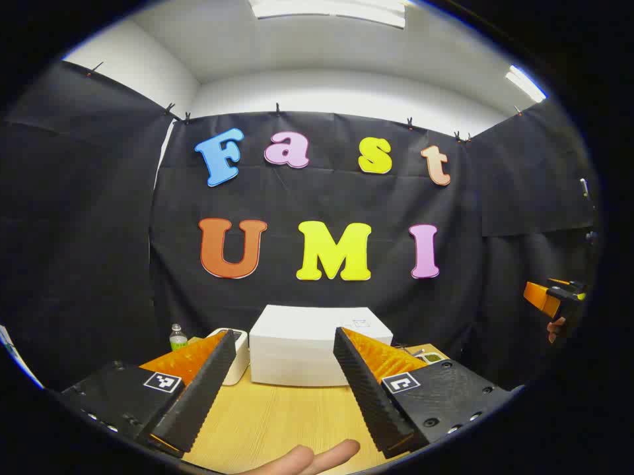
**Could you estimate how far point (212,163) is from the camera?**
88.8 centimeters.

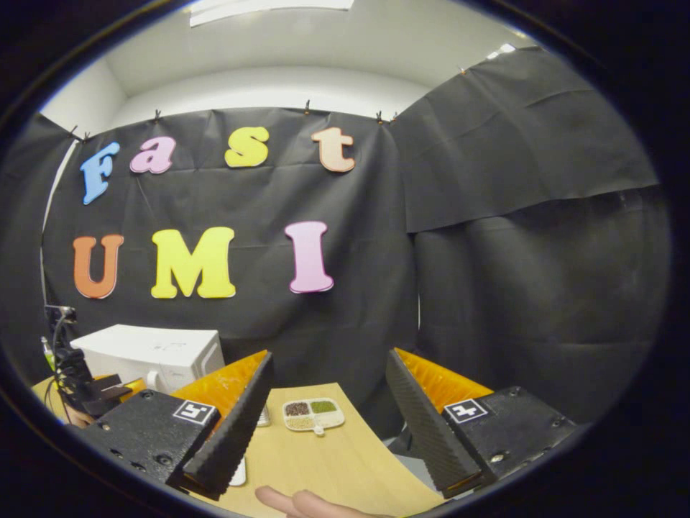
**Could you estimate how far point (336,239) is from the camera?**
86.6 centimeters.

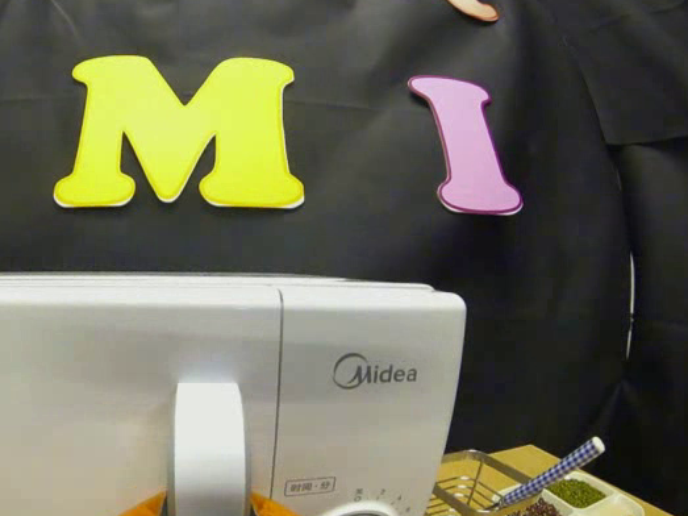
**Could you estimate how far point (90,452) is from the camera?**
10.4 centimeters.

